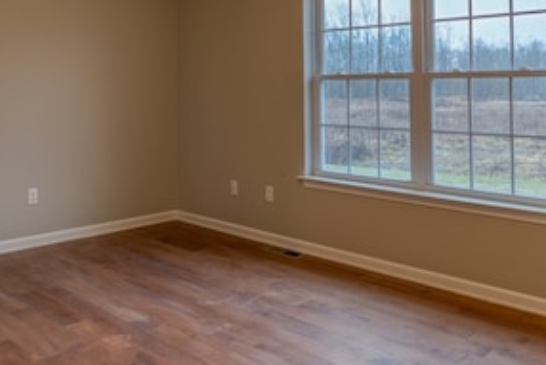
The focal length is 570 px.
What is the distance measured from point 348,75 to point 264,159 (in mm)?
1012

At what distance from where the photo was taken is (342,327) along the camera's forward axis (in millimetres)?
3161

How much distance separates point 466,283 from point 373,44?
1686mm

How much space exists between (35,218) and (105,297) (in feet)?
4.67

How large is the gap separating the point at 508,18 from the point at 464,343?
6.06ft

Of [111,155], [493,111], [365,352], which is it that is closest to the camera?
[365,352]

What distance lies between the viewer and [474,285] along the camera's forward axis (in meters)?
3.62

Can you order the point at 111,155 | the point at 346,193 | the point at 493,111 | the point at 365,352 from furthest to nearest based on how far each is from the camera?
the point at 111,155
the point at 346,193
the point at 493,111
the point at 365,352

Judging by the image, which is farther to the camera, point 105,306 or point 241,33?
point 241,33

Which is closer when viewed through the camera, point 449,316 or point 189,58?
point 449,316

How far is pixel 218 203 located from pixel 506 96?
263cm

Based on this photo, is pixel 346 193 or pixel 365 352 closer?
pixel 365 352

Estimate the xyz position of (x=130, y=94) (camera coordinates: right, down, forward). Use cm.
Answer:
(-130, -81, 504)

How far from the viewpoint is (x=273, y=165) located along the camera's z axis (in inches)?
182

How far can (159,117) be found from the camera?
17.4 feet

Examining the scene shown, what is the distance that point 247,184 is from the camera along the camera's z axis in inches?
192

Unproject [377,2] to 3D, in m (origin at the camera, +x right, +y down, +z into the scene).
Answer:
(0.74, -1.29, 3.97)

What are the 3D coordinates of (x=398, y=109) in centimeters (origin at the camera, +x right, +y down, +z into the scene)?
(85, -52, 395)

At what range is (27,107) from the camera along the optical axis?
438cm

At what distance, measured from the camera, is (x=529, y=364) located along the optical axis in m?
2.80

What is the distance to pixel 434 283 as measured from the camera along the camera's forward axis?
378cm

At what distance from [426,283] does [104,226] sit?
2717 mm

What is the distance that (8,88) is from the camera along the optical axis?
424 centimetres
